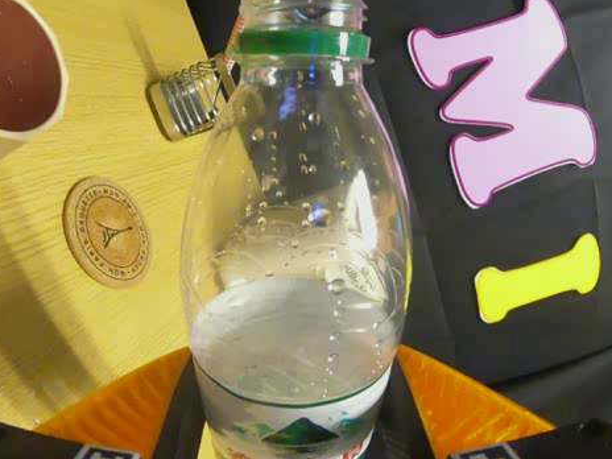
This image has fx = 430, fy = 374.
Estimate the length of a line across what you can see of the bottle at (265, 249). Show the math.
Real size ~ 5.4 cm
Edges: (182, 249), (409, 249)
Size in pixels = 409 - 182 = 227 px
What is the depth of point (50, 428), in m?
0.077
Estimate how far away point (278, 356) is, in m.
0.094
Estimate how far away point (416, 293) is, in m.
0.740
